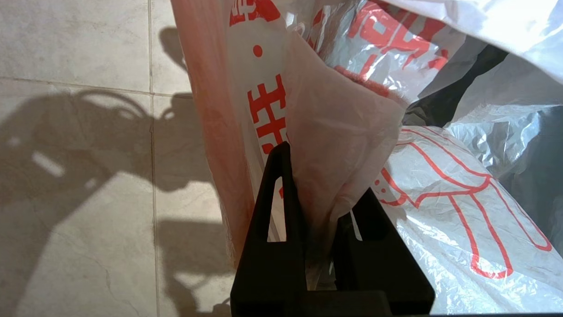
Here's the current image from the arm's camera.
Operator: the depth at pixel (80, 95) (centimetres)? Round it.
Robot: 34 centimetres
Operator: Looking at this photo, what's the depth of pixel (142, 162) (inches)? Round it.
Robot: 15 inches
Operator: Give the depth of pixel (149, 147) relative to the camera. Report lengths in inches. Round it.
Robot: 15 inches
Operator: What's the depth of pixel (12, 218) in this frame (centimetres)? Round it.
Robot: 38 centimetres
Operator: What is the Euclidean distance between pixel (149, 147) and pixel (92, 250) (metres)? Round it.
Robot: 0.17 metres
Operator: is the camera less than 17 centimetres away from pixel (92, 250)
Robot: no
